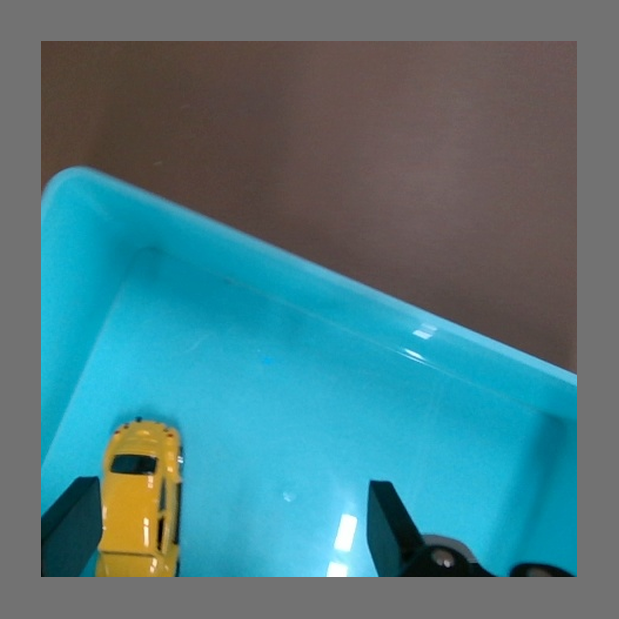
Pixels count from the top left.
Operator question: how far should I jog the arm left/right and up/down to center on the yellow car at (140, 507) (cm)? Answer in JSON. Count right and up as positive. {"right_cm": -6.1, "up_cm": -5.4}
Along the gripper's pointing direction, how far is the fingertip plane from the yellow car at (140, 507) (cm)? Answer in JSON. {"answer_cm": 8.8}
